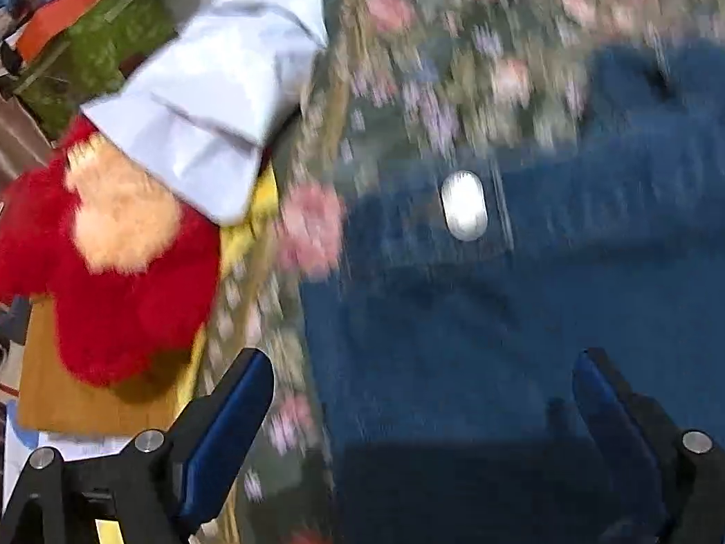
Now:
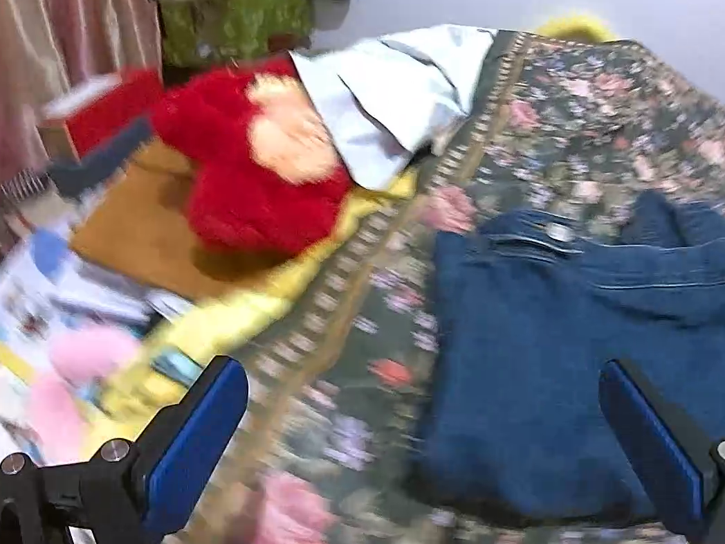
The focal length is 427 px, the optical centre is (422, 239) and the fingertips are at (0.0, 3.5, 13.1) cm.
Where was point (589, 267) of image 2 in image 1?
[543, 223]
